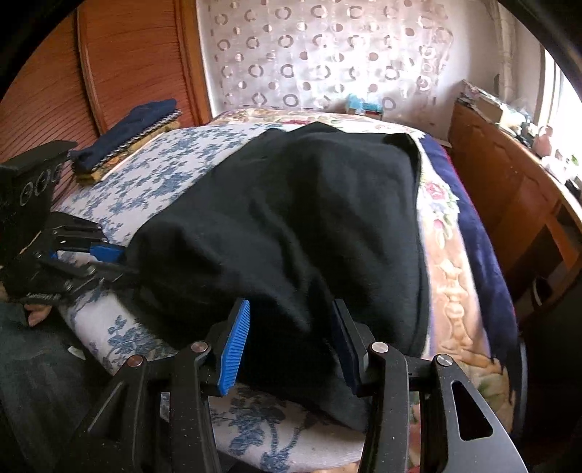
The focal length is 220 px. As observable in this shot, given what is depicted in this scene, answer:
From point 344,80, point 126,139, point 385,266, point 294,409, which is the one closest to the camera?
point 294,409

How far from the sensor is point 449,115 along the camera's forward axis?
1.39m

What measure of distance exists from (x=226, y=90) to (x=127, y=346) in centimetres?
242.7

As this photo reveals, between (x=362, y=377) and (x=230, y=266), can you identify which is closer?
(x=362, y=377)

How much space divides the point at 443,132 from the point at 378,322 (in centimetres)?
225.1

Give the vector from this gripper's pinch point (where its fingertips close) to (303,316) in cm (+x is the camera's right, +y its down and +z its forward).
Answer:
(0.9, 1.2, 2.9)

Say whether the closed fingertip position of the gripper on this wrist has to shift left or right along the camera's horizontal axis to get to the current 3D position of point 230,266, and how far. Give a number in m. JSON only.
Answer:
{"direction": "left", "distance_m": 0.048}

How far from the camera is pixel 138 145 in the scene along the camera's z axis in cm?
42.7

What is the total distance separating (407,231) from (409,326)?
0.318 ft

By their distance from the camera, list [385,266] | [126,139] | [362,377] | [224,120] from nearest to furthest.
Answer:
[362,377] < [385,266] < [126,139] < [224,120]

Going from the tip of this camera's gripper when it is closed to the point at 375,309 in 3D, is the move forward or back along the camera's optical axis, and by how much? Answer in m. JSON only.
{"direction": "forward", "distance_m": 0.027}

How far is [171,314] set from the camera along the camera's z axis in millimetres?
173

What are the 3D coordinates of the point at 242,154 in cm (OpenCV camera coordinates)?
(-7.6, -15.2, 33.4)

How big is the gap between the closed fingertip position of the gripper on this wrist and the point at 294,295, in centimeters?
4.0

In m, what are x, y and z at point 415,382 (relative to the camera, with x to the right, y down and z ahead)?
(0.046, 0.048, 0.062)

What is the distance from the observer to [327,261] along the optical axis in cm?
18.6

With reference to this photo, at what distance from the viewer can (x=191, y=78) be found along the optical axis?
1.03 meters

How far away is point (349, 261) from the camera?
179 millimetres

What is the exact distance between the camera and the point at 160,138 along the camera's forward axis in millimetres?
484

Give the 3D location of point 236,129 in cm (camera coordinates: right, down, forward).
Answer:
(-12.0, -27.0, 45.0)

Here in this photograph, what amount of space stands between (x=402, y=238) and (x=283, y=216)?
121 millimetres

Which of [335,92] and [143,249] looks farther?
[335,92]

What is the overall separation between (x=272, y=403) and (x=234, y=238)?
148 millimetres

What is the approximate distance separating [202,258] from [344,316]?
0.417ft

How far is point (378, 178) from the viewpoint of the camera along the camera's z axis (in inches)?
9.73

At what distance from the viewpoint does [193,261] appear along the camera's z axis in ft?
0.58
